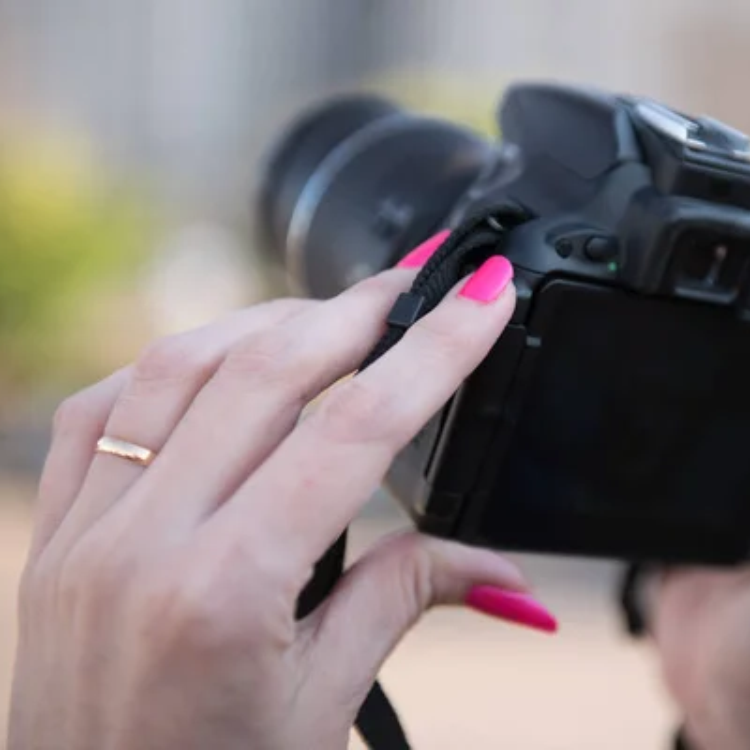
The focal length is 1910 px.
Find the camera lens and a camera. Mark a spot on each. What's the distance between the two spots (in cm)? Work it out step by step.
Camera lens: at (362, 188), depth ≈ 51.0 cm
Camera: at (604, 325), depth ≈ 44.0 cm
Offset across the image ≈ 7.2 cm
Depth offset = 51.0 − 44.0 = 7.0 cm
Distance = √(offset across the image² + depth offset²) = √(7.2² + 7.0²) = 10.0 cm
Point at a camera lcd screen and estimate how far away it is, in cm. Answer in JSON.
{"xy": [653, 419], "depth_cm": 46.5}
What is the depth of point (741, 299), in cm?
45.4
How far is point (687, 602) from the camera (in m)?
0.54
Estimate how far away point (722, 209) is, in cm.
43.9
